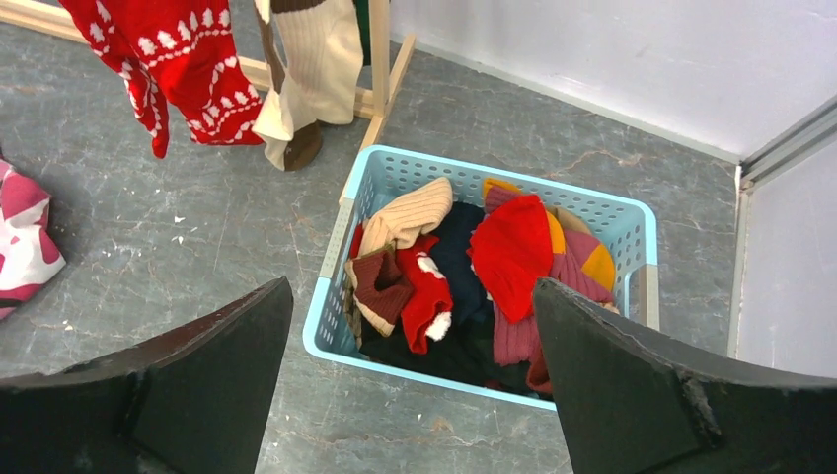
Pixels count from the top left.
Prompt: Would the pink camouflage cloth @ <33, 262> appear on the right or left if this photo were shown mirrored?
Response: right

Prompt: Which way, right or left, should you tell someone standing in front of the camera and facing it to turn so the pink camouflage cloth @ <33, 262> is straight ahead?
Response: right

